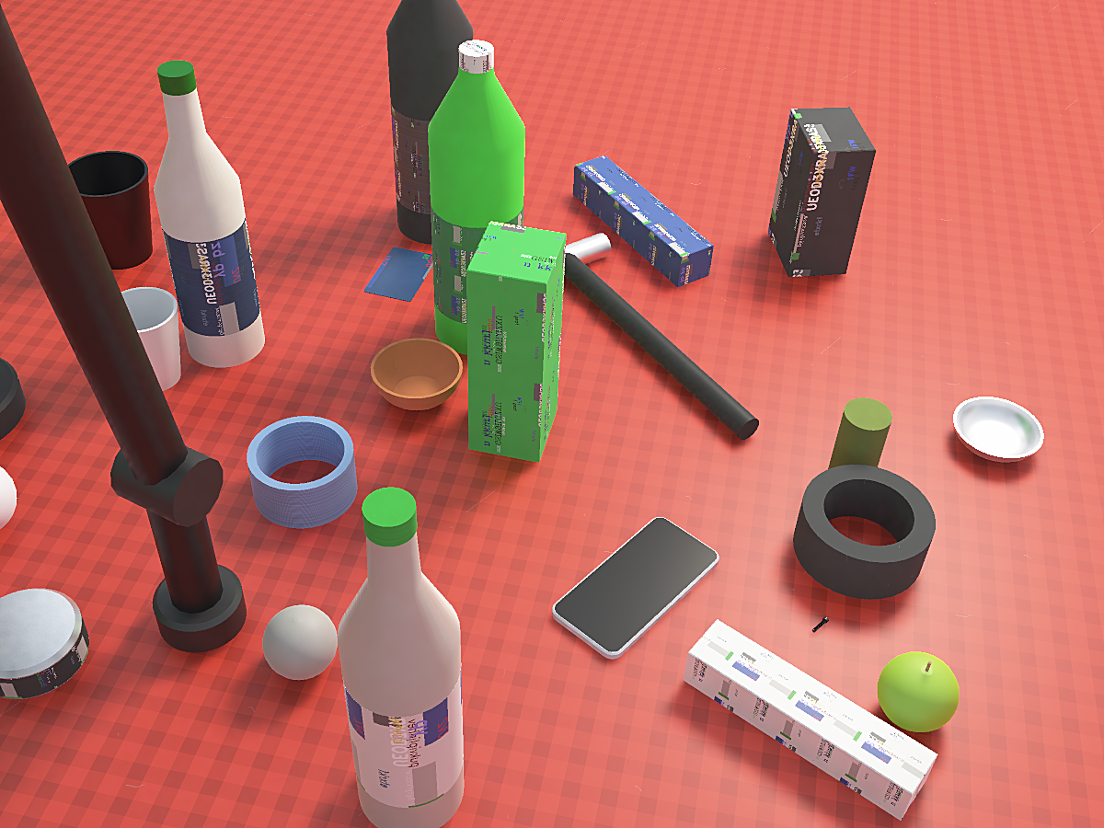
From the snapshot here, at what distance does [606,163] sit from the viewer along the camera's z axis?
144.7 centimetres

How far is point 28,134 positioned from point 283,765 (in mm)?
489

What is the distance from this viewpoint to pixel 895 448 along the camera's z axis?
1177mm

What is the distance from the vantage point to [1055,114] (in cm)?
165.3

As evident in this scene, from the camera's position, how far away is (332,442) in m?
1.114

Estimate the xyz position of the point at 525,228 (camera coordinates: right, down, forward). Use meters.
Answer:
(-0.022, -0.158, 1.059)

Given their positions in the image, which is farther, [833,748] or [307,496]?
[307,496]

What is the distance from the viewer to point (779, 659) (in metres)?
0.950

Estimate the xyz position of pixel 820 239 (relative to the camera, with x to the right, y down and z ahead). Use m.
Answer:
(0.288, -0.187, 1.337)

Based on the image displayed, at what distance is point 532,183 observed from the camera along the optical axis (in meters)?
1.486

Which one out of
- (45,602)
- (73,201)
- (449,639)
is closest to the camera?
(73,201)

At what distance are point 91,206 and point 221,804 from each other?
0.662m

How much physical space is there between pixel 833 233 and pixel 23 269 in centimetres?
86.8

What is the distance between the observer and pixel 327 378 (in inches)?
48.04

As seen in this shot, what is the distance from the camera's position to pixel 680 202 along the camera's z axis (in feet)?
4.814

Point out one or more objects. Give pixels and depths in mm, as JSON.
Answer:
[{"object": "cylinder", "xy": [861, 433], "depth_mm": 1089}]

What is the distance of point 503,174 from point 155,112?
2.188 ft

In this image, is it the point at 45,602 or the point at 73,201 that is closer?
the point at 73,201
